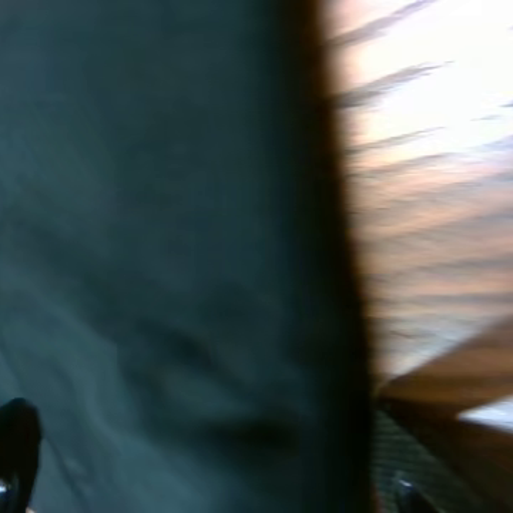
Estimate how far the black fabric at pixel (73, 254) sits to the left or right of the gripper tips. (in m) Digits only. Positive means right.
-0.041

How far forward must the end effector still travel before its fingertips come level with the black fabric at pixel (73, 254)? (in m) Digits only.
0.058

